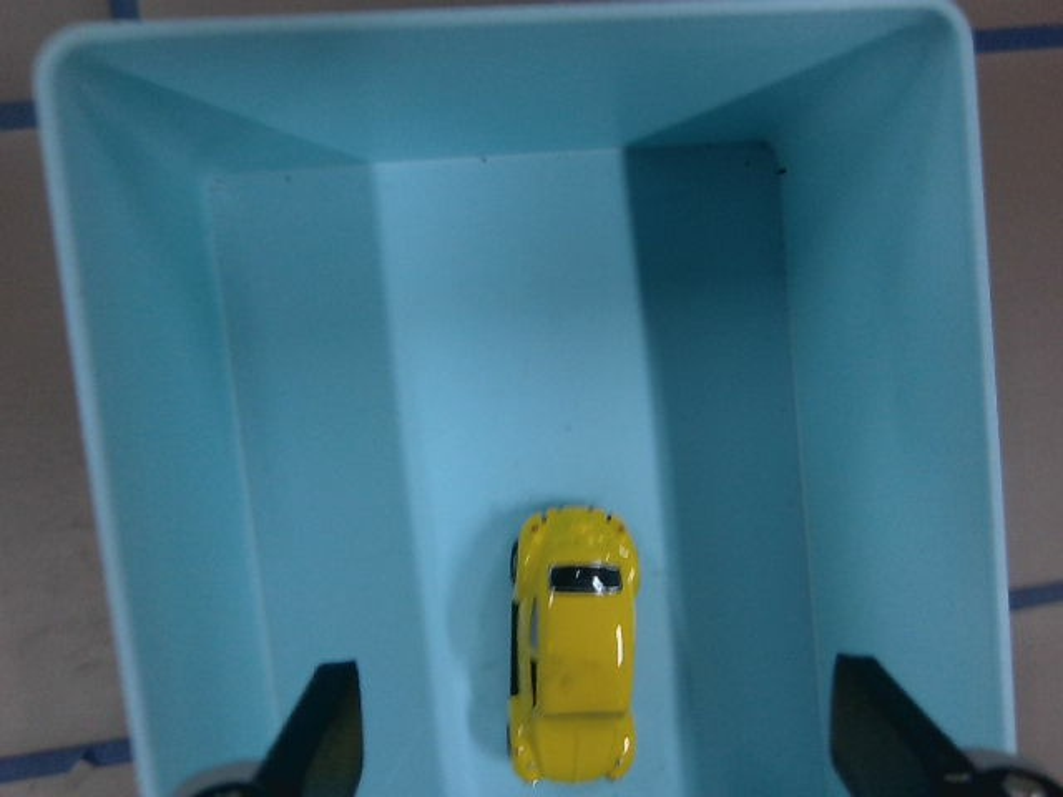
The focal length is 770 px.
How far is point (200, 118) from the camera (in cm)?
23.2
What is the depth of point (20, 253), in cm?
27.6
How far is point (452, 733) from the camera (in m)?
0.302
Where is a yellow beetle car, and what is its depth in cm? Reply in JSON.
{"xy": [573, 565], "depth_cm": 26.8}
